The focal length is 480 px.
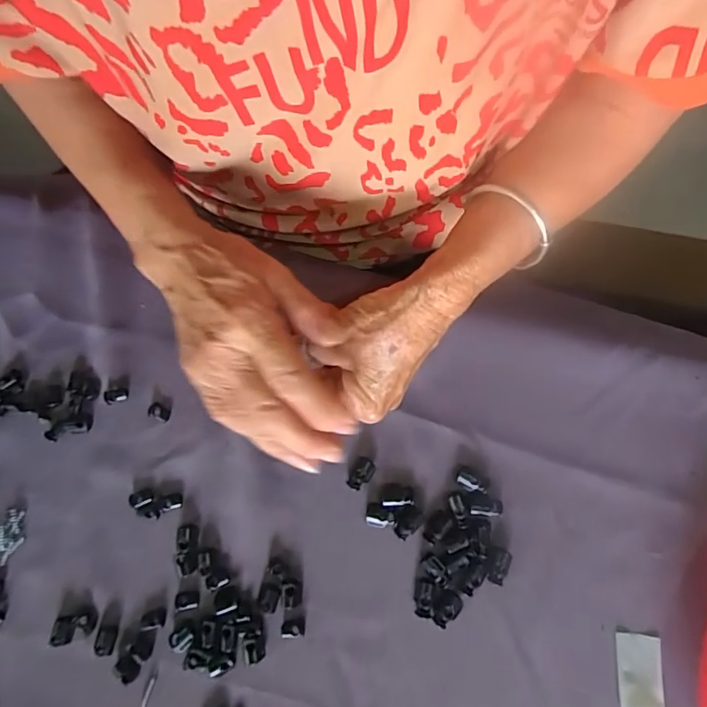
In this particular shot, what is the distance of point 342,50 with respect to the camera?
0.671 feet

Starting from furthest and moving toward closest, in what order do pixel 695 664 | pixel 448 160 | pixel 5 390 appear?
pixel 5 390 → pixel 695 664 → pixel 448 160

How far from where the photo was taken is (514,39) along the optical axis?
19.7 cm

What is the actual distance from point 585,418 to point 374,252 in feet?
0.633

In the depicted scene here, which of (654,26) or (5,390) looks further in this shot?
(5,390)

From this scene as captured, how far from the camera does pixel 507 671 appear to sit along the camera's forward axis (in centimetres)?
29.7

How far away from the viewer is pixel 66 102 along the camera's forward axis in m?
0.285

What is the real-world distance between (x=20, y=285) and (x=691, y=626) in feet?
1.626

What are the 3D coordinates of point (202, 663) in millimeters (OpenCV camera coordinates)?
(-91, 187, 309)

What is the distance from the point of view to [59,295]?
35.2 centimetres

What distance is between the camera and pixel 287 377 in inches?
9.54

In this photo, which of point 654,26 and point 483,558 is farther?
point 483,558

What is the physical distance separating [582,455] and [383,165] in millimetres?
227

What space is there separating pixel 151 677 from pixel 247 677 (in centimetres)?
5.9

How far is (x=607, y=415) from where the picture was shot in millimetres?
321

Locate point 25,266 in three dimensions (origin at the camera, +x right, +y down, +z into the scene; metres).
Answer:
(-0.237, -0.064, 0.354)

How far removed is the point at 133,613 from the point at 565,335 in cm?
33.4

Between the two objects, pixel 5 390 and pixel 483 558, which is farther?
pixel 5 390

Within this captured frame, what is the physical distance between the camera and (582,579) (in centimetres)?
30.9

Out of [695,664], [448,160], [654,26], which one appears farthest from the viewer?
[695,664]

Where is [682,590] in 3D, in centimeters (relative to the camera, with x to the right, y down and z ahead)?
(20.4, 14.5, 30.1)

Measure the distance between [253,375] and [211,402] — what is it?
45 mm

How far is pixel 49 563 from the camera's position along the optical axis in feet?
1.068
